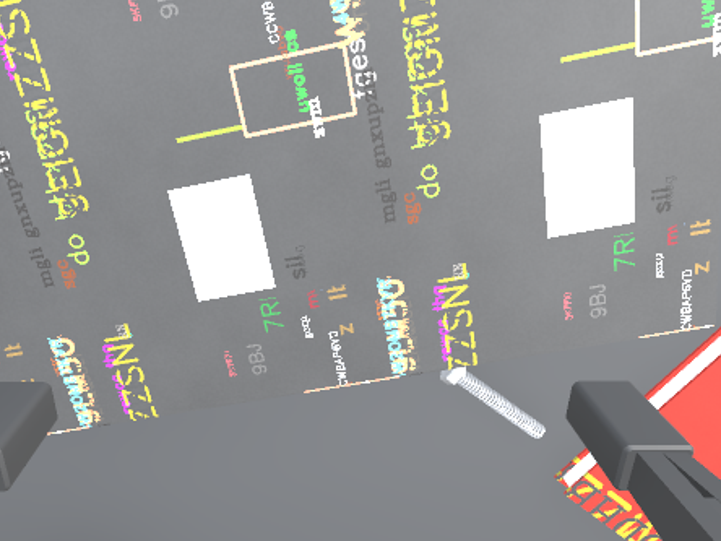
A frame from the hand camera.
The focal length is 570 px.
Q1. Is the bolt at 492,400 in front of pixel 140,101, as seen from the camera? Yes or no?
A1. No.

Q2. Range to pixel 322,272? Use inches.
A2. 5.7 inches.

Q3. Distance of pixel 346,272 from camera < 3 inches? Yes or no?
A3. No.

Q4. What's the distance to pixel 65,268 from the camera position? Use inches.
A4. 5.5 inches.

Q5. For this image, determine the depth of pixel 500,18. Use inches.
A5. 5.1 inches.

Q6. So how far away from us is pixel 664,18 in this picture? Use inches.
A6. 5.2 inches.

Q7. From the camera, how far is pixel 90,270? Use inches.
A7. 5.6 inches.

